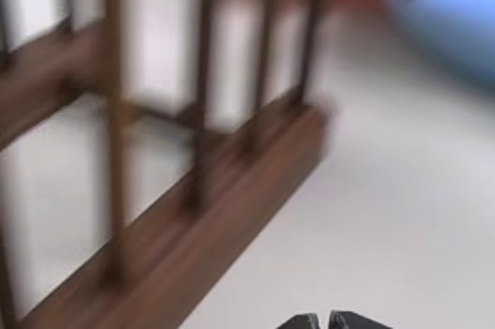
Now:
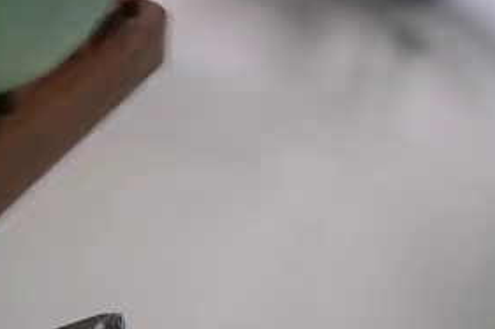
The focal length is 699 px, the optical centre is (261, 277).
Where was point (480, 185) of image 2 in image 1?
out of view
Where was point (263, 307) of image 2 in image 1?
out of view
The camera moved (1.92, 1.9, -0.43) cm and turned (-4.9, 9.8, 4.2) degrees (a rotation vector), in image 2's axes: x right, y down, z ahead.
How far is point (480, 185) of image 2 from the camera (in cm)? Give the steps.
Match in image 1: out of view, so can't triangulate
Estimated depth: about 25.1 cm
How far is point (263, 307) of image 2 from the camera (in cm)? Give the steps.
Match in image 1: out of view, so can't triangulate
Estimated depth: about 18.9 cm
